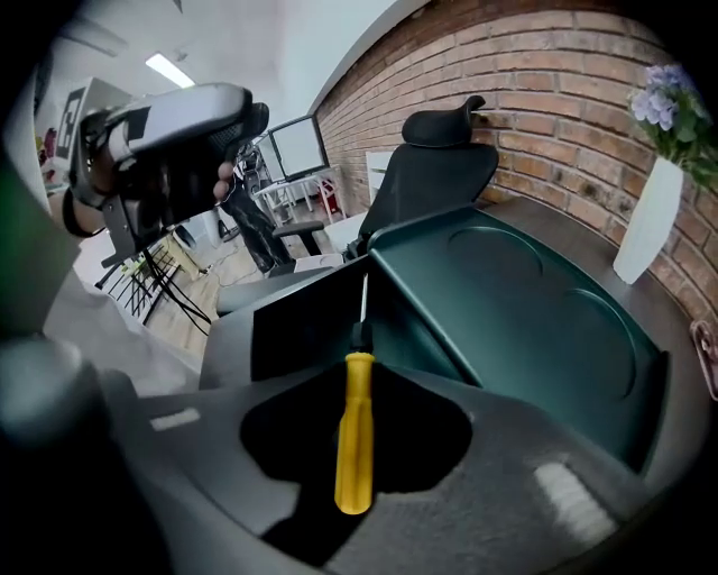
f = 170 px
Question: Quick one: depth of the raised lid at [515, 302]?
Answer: It's roughly 84 mm from the lens.

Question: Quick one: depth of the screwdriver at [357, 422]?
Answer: It's roughly 92 mm from the lens.

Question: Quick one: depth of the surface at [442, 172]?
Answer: It's roughly 392 mm from the lens.

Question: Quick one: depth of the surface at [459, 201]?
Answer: It's roughly 333 mm from the lens.

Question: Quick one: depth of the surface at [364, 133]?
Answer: It's roughly 921 mm from the lens.

